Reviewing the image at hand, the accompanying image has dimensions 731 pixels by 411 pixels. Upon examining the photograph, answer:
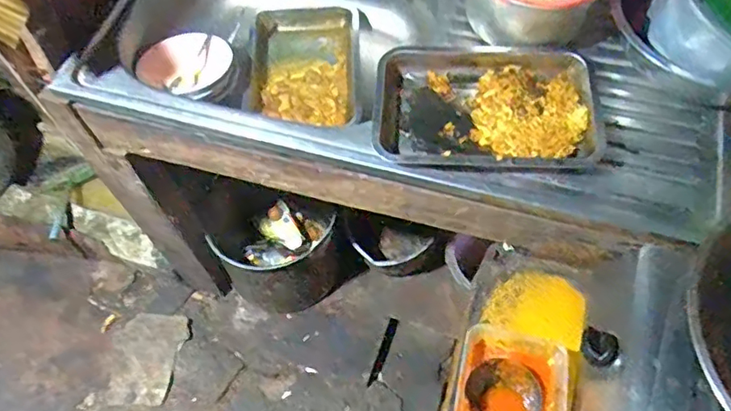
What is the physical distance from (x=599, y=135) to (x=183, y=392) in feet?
3.665

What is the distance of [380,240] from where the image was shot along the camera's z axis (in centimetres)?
152.4

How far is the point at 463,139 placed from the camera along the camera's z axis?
2.560ft

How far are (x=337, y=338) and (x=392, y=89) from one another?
83.3 centimetres

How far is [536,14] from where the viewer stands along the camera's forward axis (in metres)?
0.752

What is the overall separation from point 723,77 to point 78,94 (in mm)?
885

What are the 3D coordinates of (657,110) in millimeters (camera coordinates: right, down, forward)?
(405, -132, 794)

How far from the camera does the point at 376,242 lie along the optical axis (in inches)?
60.47

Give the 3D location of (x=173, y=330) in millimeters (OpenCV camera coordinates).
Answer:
(-499, 324, 1412)

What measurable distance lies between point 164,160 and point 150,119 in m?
0.114

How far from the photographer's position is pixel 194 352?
55.25 inches

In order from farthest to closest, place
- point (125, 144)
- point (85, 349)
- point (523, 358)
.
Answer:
point (85, 349)
point (125, 144)
point (523, 358)

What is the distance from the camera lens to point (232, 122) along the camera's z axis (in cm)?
79.2

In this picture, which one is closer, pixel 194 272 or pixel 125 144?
pixel 125 144

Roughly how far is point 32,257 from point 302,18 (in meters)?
1.035

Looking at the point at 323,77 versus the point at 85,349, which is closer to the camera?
the point at 323,77

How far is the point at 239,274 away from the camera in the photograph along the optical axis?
1482mm

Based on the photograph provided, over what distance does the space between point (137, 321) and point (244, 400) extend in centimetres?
35.4

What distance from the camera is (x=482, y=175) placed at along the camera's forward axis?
0.747 m

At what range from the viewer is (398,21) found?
1.098 m

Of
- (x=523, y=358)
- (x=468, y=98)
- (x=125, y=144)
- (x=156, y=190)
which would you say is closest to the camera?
(x=523, y=358)

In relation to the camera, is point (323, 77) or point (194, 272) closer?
point (323, 77)

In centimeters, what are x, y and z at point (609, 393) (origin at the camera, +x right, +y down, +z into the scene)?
(27.5, 21.2, 63.3)
